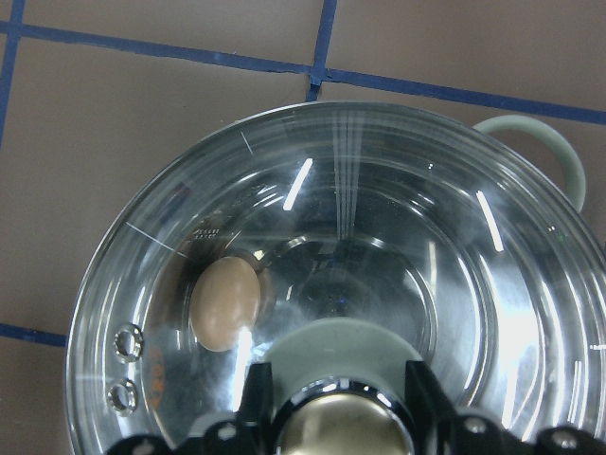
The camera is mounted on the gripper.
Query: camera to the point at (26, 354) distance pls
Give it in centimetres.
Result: 34.8 cm
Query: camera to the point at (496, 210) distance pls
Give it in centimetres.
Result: 21.3 cm
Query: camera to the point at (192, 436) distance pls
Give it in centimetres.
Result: 11.2 cm
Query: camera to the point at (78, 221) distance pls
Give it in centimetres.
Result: 34.6 cm
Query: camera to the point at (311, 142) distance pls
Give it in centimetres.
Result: 21.4 cm
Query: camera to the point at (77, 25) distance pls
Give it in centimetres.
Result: 34.4 cm
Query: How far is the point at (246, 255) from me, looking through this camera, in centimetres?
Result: 28.0 cm
